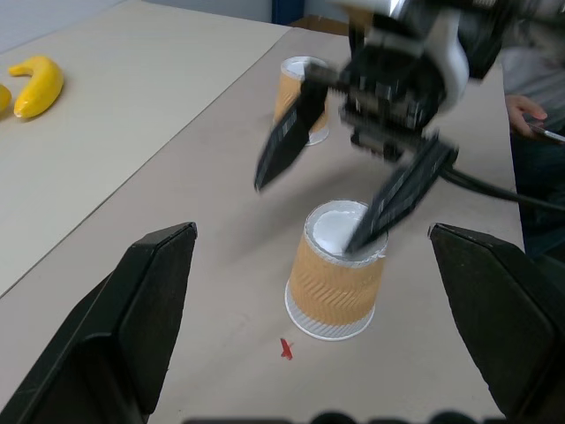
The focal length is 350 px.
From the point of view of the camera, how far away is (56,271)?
11.23 inches

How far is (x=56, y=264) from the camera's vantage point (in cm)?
29.0

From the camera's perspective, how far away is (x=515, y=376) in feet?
0.22

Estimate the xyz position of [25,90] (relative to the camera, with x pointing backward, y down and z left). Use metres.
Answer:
(-0.441, -0.157, 0.331)

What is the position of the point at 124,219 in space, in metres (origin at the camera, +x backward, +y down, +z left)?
(-0.328, 0.007, 0.150)

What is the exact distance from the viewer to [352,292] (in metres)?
0.22

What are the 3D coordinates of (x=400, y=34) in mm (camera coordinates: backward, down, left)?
(-179, -93, -61)

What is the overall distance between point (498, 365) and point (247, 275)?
0.23 meters

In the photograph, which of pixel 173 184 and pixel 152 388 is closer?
pixel 152 388

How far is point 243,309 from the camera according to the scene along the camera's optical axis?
0.27 m

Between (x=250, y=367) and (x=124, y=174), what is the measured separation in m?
0.25

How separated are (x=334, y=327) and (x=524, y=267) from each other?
0.18 metres

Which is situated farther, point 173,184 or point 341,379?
point 173,184

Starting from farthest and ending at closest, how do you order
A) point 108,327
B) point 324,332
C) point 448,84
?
point 324,332, point 448,84, point 108,327

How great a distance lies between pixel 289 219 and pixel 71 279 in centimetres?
19.1

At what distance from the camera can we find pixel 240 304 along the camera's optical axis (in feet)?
0.88

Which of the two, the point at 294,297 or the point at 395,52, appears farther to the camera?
the point at 294,297

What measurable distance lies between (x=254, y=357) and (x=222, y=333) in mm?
30

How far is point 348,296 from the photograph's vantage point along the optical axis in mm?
218

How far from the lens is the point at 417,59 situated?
0.18 metres

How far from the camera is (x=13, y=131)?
42.3cm

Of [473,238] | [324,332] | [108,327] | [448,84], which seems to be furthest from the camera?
[324,332]

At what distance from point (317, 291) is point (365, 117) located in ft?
0.38
